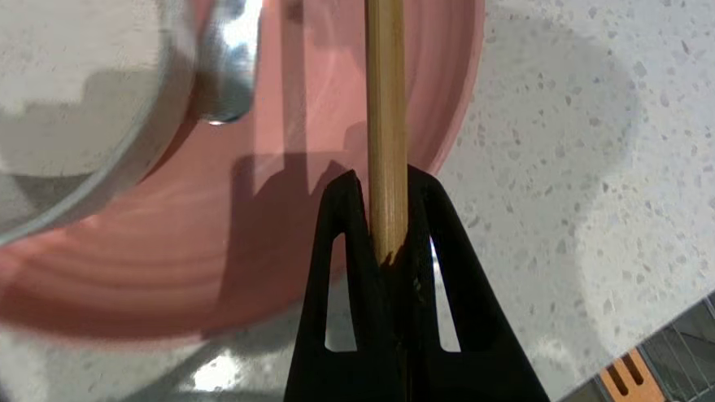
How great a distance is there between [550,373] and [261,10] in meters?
0.16

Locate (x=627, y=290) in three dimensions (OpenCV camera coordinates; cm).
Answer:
(10.1, 3.4, 20.1)

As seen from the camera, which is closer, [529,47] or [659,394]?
[529,47]

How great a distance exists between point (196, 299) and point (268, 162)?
5.0 centimetres

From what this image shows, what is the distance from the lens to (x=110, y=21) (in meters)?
0.17

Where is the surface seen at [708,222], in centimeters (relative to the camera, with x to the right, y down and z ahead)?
(13.4, 0.8, 20.6)

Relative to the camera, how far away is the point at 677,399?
0.50 metres

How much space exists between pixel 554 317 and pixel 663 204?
61 mm

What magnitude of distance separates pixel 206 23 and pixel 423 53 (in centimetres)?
7.1

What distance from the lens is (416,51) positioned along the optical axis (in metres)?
0.17

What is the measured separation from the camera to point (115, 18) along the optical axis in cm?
16.7

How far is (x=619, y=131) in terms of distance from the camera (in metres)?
0.20

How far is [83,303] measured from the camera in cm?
15.8

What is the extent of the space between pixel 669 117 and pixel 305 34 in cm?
14.1

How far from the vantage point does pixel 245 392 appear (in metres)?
0.18

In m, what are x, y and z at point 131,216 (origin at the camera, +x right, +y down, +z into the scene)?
(-0.074, 0.005, 0.171)

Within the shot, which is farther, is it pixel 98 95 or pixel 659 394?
pixel 659 394

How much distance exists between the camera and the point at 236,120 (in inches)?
6.90

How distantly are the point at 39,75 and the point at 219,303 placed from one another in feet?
0.30

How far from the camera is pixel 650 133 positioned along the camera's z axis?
0.20 m
